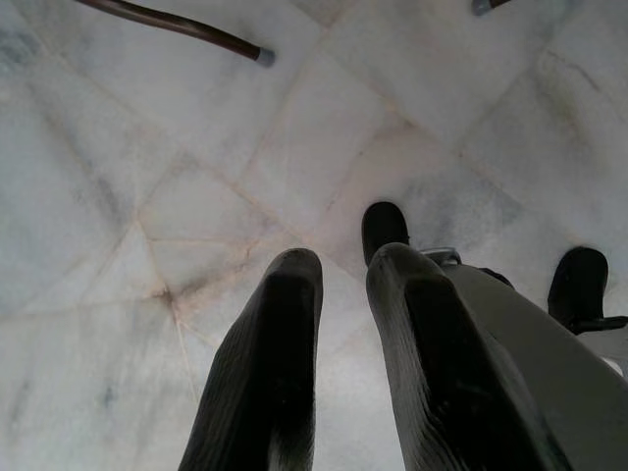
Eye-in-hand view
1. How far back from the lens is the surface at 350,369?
The surface at 350,369 lies at roughly 669 millimeters from the camera.
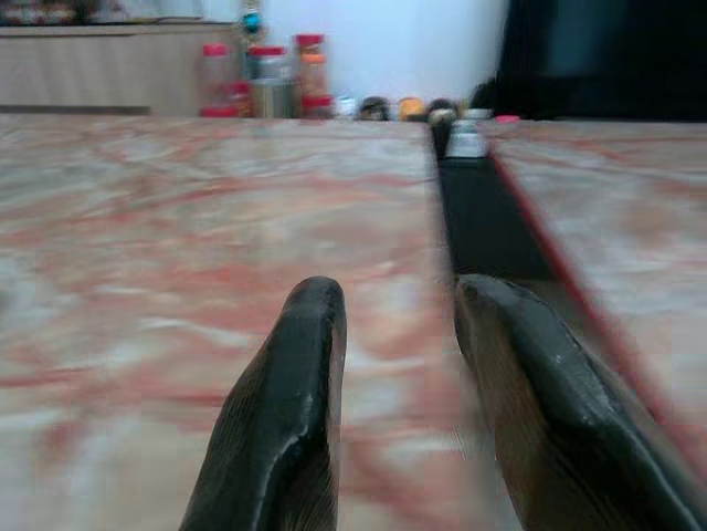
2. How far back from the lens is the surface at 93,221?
The surface at 93,221 lies at roughly 432 millimeters from the camera.
